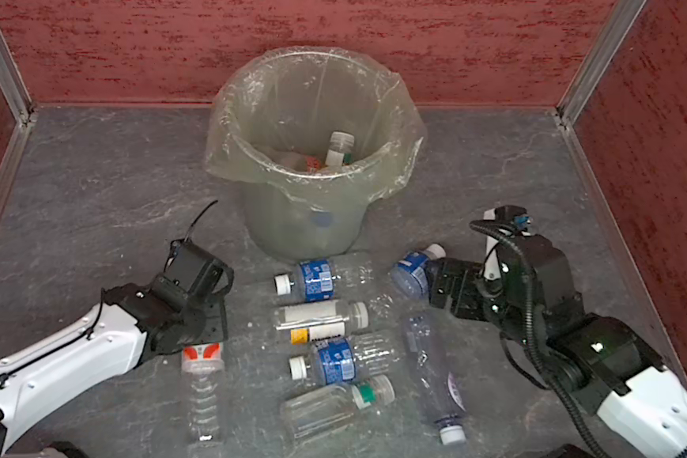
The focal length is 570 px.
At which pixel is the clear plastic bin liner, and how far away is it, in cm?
(322, 130), 101.0 cm
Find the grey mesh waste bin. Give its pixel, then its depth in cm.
(311, 138), 102.1 cm
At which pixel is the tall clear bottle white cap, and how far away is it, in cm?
(441, 372), 88.5 cm
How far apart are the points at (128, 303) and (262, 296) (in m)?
0.375
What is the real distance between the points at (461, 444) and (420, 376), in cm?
10.3
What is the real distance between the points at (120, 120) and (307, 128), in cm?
43.6
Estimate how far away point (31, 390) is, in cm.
47.9
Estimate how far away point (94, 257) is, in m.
1.015
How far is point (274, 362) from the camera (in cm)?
89.6
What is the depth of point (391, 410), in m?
0.850
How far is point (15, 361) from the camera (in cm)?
49.6
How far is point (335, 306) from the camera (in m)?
0.930
